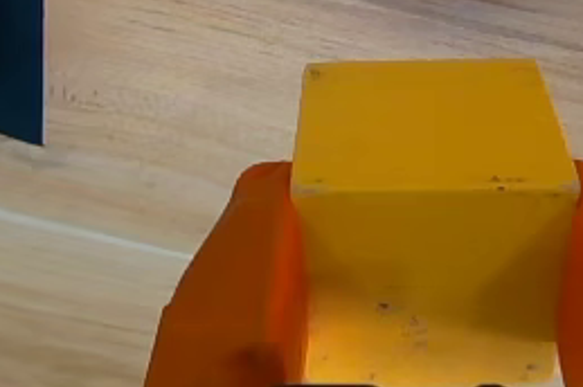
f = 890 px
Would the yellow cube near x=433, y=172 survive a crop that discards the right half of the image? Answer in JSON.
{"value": "no"}
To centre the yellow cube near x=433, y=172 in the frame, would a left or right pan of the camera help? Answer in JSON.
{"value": "right"}
